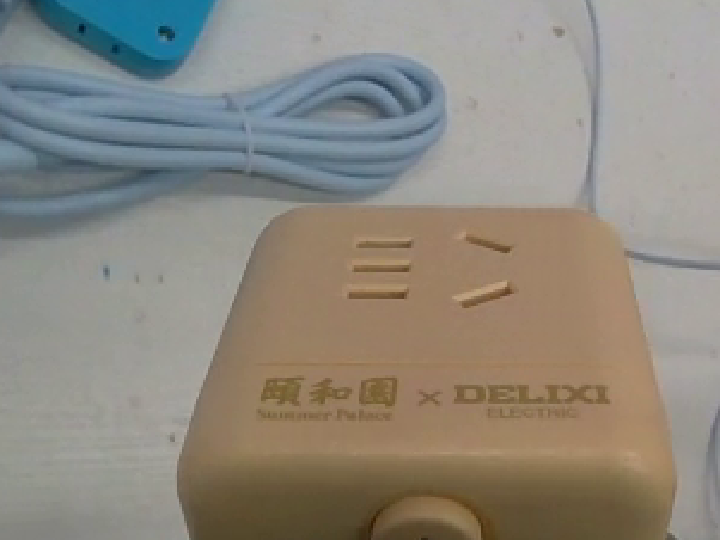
camera to the point at (x=309, y=130) distance pls
Roughly is fine.
0.36 m
How far off is the point at (x=515, y=53) from whoever took this picture? Roughly is fine.
0.45 m
From where this photo was taken, how far away is the point at (x=656, y=412)? Roughly is fine.
0.10 m
Give the depth of the point at (x=651, y=228) relative to the camera. Roughly is fine.
0.45 m
Find the distance between the point at (x=34, y=457) and the camera. Roughly is fine.
0.32 m
Please tell me the depth of the point at (x=92, y=75) as seen from the camera. Roughly is fine.
0.37 m
